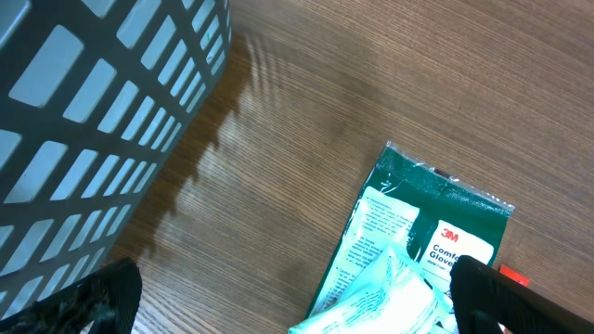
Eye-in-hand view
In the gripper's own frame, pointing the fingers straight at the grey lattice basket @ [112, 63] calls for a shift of 2.9 inches left and 2.2 inches up.
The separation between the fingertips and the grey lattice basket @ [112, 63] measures 4.3 inches.
